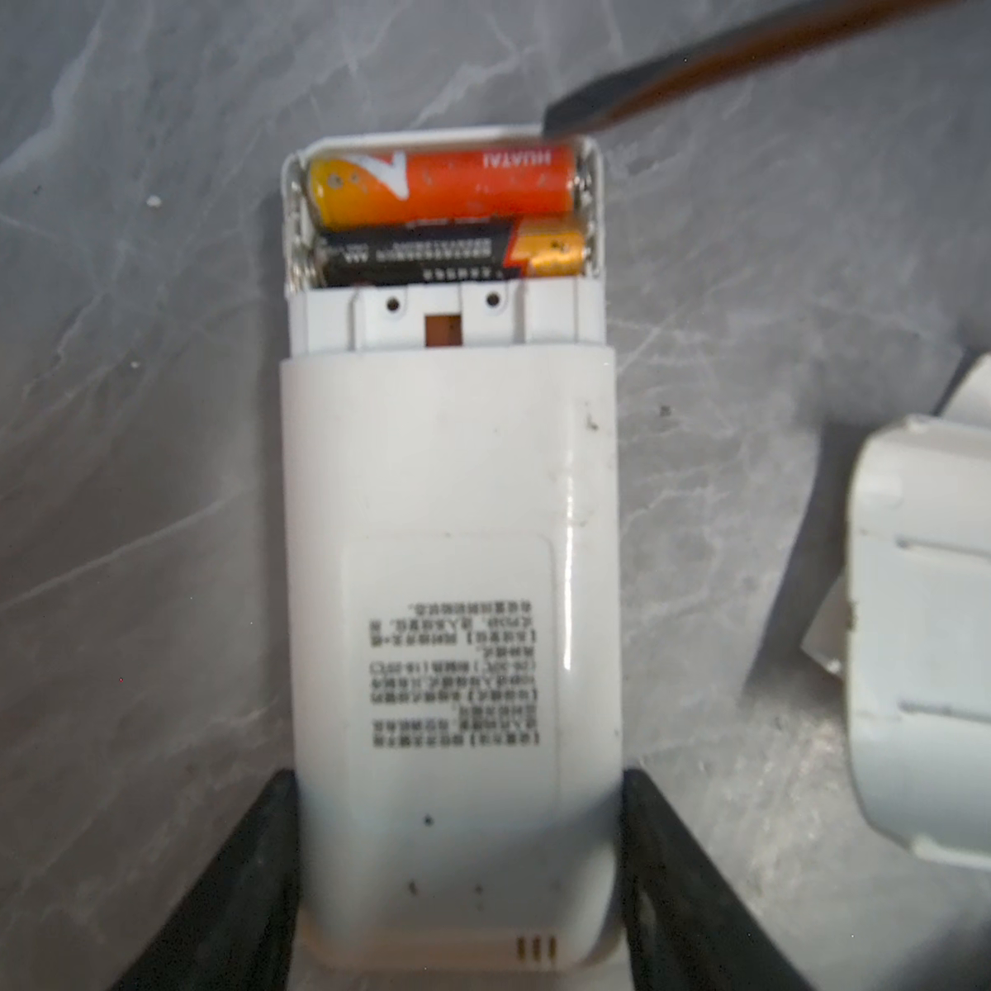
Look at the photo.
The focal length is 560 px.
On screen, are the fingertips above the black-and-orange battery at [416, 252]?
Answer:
no
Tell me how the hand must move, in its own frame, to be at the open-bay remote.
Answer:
0.1 centimeters to the left, 4.4 centimeters up, 1.1 centimeters forward
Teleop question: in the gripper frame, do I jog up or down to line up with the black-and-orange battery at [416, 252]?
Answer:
up
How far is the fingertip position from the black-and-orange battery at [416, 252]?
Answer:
8.6 centimeters
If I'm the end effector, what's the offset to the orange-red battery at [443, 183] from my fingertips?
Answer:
0.2 centimeters to the left, 8.8 centimeters up, 3.7 centimeters forward
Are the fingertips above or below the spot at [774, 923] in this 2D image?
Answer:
above
